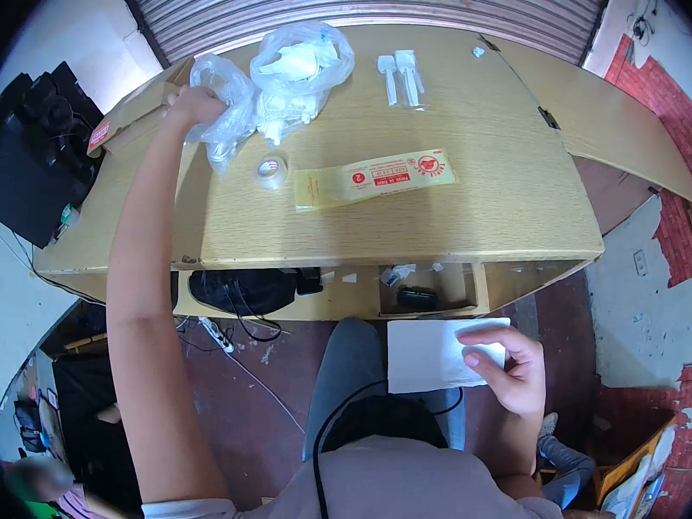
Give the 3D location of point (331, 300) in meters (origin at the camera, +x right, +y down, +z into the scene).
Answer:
(-0.040, 0.116, 0.743)

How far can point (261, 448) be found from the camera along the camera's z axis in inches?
36.74

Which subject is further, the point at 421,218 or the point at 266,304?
the point at 266,304

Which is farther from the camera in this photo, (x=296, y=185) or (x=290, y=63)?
(x=290, y=63)

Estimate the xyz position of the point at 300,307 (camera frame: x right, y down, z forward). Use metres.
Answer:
(-0.133, 0.137, 0.752)

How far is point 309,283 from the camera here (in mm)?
768

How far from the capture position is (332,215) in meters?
0.302

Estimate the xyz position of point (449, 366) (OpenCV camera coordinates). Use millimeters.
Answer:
(104, 107, 237)

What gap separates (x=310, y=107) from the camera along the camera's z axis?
1.131 feet

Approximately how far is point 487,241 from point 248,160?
342mm

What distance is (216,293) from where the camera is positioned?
2.203 feet

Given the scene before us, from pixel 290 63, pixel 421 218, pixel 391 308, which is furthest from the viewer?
pixel 391 308

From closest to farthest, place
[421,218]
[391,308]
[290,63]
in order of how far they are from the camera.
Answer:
[421,218] < [290,63] < [391,308]

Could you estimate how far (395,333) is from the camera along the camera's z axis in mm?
251

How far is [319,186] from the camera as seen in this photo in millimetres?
308

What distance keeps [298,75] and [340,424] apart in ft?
1.971

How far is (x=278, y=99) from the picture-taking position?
32.1 centimetres

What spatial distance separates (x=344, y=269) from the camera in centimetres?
79.7

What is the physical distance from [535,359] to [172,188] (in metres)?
0.420

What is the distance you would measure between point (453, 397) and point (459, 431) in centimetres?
9.0

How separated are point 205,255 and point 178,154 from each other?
0.434 feet

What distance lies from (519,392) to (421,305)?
1.654 ft
